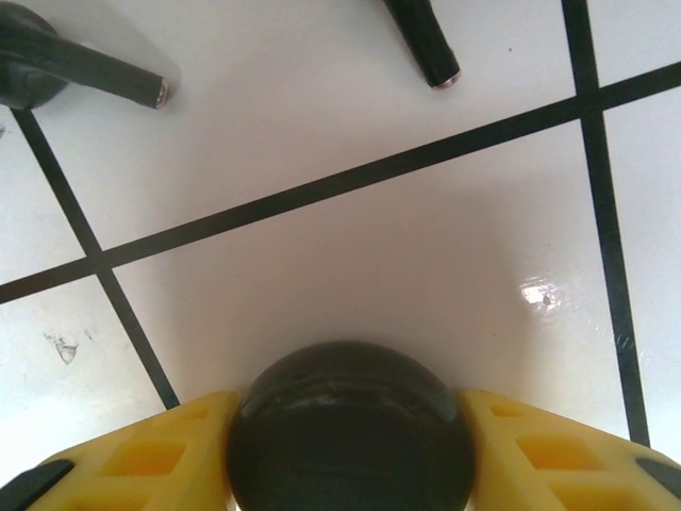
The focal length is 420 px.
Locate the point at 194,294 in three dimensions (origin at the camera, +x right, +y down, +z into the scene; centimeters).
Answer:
(-3.1, 0.7, 8.9)

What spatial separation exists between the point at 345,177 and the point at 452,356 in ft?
0.145

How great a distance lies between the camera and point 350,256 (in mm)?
84

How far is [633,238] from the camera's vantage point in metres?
0.080

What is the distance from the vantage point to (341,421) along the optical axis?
0.074 m

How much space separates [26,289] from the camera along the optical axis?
0.091 meters

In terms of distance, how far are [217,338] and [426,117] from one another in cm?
6.2

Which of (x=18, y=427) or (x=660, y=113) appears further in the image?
(x=18, y=427)

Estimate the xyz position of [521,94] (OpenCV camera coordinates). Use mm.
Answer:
(32, -29, 73)

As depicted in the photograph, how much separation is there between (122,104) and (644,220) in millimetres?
100

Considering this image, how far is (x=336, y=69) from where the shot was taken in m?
0.074

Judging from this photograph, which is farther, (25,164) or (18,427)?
(18,427)

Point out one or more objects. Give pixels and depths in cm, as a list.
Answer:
- round black case (351, 419): 7.4 cm

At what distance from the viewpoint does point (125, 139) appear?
0.079 m

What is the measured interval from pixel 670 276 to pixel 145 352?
0.111 meters

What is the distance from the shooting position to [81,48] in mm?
68

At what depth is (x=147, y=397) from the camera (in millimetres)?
97
